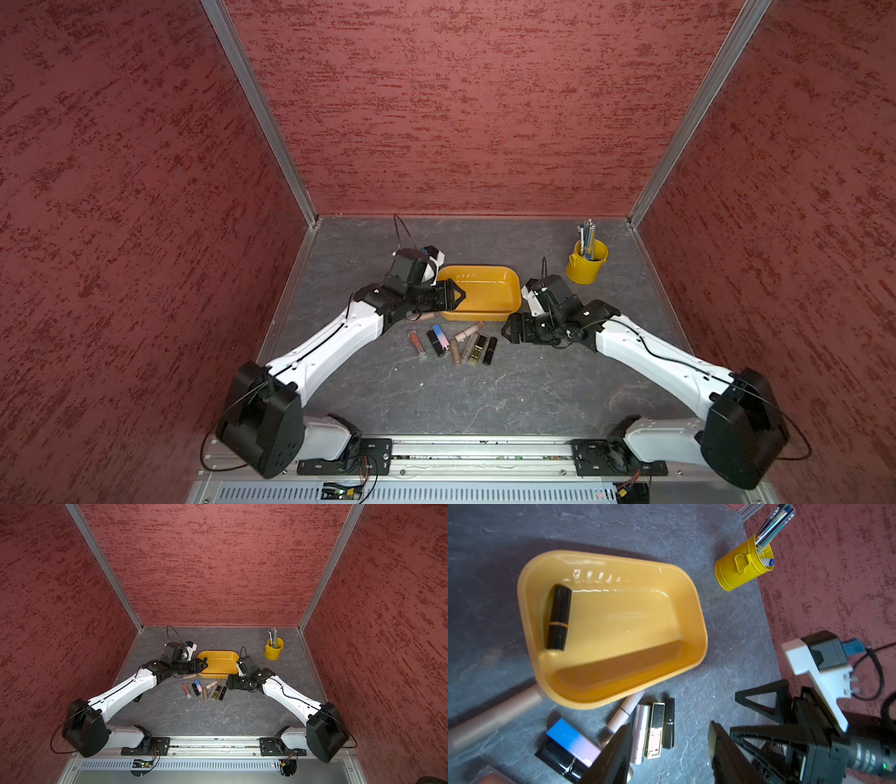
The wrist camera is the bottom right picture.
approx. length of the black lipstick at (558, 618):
79 millimetres.
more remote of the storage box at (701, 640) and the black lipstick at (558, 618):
The storage box.
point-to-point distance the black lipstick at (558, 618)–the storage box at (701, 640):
220 millimetres.
